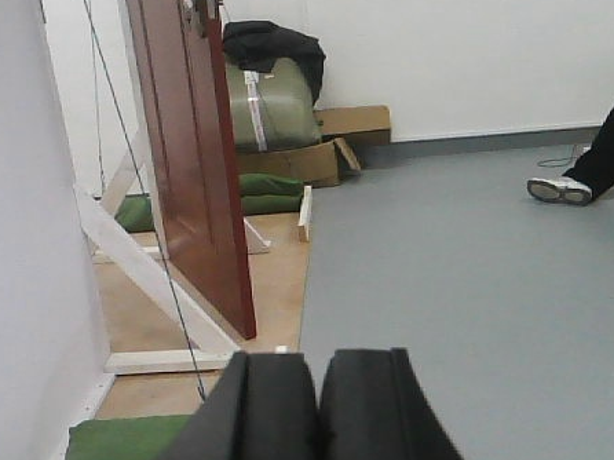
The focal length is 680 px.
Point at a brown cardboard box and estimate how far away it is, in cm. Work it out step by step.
Position in the image: (364, 124)
Edge pixels: (351, 108), (354, 147)
Apparent span = sqrt((354 - 351)**2 + (147 - 108)**2) = 39 px
Actual span ~ 22.2 cm
Distance = focal length * actual span / apparent span = 680 * 22.2 / 39 = 387.1 cm
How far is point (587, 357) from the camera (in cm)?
185.7
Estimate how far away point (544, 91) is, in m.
4.090
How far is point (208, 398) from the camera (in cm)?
10.4
